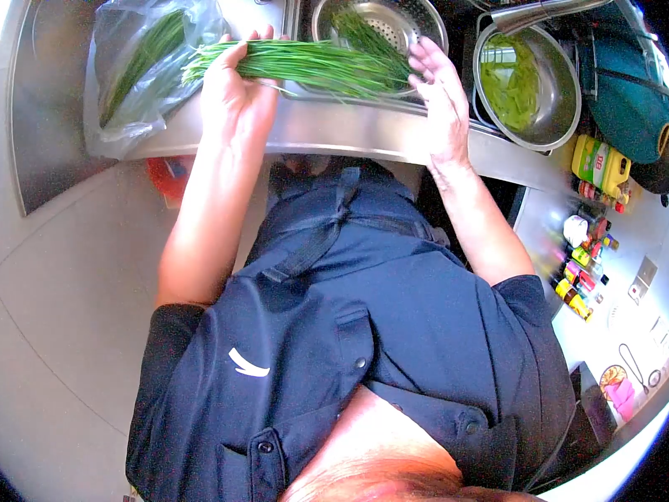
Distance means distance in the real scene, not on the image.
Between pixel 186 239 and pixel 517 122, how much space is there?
76.9cm

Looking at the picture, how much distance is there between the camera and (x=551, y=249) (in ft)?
2.563

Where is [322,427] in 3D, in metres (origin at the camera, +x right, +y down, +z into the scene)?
(-0.006, 0.121, 0.145)

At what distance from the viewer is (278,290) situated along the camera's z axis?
22.1 centimetres

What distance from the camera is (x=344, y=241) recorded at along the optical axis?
267 mm

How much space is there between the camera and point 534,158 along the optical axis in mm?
497

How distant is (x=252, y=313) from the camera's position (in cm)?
20.4

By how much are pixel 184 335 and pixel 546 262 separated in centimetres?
120.9

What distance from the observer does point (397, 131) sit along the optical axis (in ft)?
1.887

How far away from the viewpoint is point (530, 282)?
0.271 m

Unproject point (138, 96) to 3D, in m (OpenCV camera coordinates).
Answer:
(-0.315, -0.247, 0.267)

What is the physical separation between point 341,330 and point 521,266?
0.923 ft

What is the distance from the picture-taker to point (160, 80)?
0.886ft

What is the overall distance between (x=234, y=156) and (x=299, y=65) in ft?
0.421

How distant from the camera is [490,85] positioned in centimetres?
44.8

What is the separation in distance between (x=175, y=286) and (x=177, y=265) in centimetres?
2.9

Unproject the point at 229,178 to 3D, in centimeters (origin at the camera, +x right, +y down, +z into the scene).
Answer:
(-10.3, -7.0, 23.0)
